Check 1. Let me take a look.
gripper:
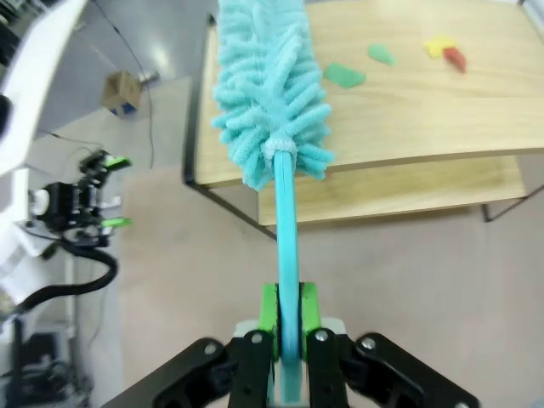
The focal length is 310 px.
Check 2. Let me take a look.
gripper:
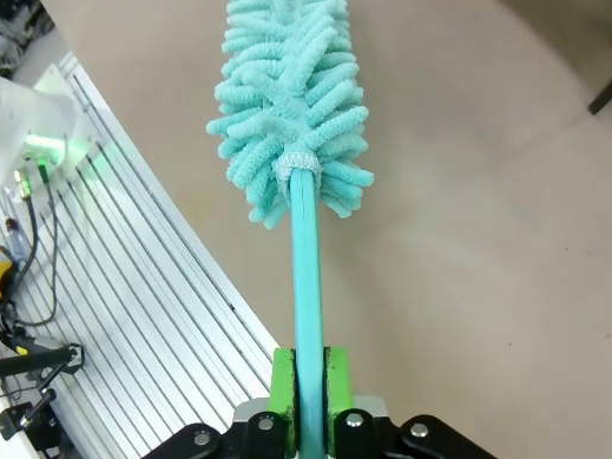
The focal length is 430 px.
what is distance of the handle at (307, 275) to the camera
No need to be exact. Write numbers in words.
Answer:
fifteen centimetres
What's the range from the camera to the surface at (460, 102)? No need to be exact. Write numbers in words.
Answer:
thirty-eight centimetres
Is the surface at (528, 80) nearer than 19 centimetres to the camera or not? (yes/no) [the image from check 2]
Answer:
no
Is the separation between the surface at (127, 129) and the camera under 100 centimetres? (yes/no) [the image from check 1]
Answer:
no
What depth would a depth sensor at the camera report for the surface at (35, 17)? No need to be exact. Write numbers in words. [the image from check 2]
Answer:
one hundred seventy-nine centimetres
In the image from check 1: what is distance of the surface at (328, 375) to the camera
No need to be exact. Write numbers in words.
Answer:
eight centimetres
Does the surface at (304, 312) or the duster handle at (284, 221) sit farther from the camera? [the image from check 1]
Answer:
the duster handle at (284, 221)
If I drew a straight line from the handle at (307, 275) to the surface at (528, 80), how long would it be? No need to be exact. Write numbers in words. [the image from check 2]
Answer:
thirty-three centimetres
